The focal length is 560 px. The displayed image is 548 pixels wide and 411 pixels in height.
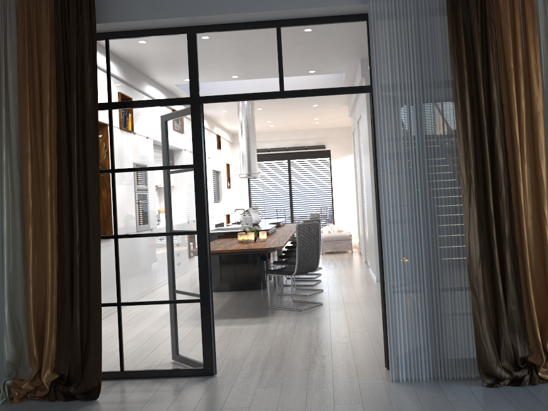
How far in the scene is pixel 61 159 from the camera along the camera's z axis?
13.4ft

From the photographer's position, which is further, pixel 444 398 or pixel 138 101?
pixel 138 101

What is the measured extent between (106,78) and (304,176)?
1298 centimetres

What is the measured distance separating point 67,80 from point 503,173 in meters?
3.20

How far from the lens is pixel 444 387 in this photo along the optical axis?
376cm

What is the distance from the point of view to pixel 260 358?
472 centimetres

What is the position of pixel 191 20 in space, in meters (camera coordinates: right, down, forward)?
(-0.62, -1.40, 4.16)

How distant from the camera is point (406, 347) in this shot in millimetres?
3926

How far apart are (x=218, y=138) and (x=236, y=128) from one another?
3.09 ft

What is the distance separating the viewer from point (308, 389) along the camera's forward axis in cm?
388

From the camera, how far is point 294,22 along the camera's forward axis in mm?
4219

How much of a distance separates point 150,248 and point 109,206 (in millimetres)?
460

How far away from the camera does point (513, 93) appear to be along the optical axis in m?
3.76

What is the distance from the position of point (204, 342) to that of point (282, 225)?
21.3 feet

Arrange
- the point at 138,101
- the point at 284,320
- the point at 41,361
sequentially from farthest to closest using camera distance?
the point at 284,320 > the point at 138,101 > the point at 41,361

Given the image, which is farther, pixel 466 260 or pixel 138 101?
pixel 138 101

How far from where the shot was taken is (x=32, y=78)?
415cm

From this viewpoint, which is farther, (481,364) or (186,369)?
(186,369)

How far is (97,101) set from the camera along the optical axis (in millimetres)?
3991

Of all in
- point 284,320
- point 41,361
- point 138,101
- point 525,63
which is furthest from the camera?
point 284,320

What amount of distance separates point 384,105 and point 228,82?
1.22m

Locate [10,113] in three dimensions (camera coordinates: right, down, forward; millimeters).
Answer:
(-1939, -678, 4144)

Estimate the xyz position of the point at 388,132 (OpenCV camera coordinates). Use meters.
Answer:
(0.82, -0.52, 3.94)
